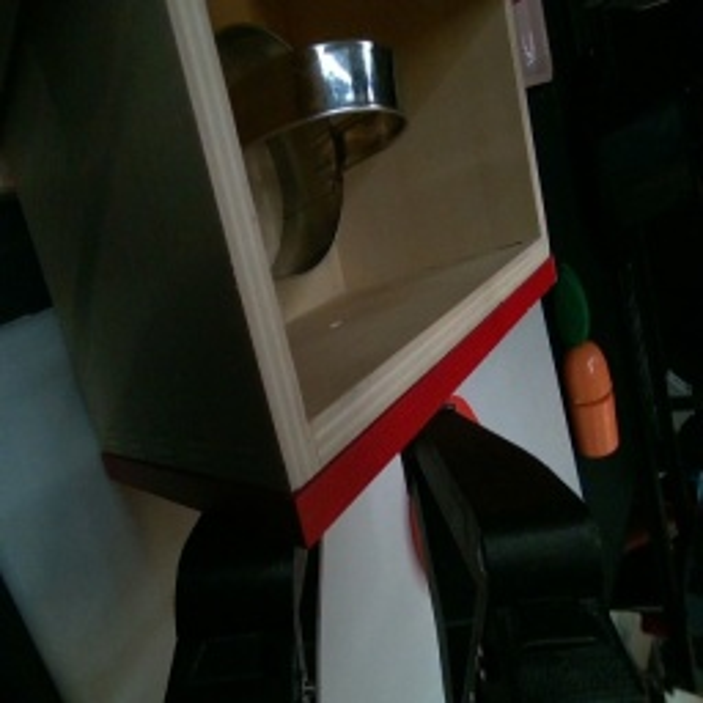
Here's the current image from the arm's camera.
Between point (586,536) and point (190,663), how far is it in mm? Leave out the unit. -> 68
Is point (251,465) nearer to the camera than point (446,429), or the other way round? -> point (251,465)
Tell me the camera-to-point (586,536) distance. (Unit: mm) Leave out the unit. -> 73
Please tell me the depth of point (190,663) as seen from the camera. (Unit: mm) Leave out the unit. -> 68
